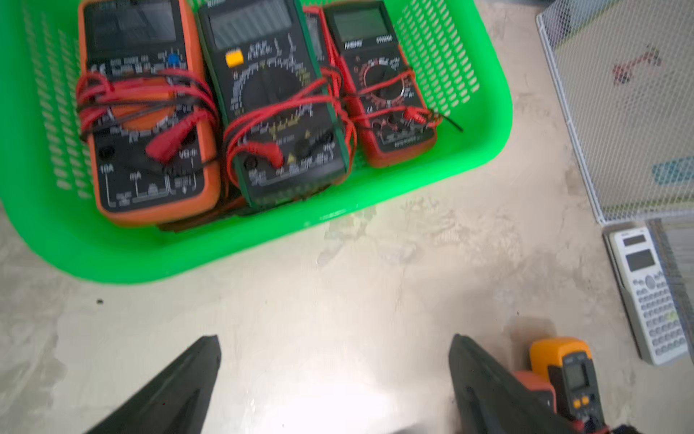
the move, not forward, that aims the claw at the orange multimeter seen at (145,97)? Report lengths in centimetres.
12.8 centimetres left, 7.9 centimetres up
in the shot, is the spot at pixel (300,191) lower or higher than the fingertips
higher
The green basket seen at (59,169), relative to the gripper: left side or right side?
left
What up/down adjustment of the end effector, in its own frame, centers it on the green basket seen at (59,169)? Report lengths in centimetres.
4.4 centimetres up
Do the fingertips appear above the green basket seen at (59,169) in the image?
no
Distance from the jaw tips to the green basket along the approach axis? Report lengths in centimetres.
approximately 7.7 centimetres
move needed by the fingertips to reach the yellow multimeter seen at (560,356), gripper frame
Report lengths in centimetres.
23.5 centimetres right, 15.4 centimetres down, 10.1 centimetres forward
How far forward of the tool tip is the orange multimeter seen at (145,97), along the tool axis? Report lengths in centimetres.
approximately 11.4 centimetres
